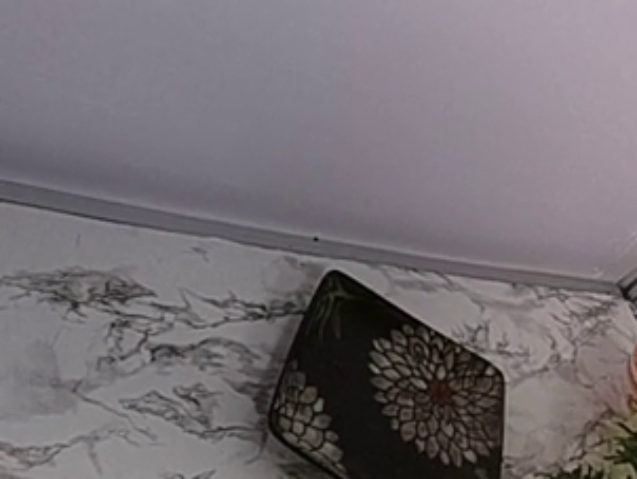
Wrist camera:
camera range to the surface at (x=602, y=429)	68.9 centimeters
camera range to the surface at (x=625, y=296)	98.2 centimeters
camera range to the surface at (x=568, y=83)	62.4 centimeters
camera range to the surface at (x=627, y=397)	69.4 centimeters
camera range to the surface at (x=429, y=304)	68.8 centimeters
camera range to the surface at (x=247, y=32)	49.4 centimeters
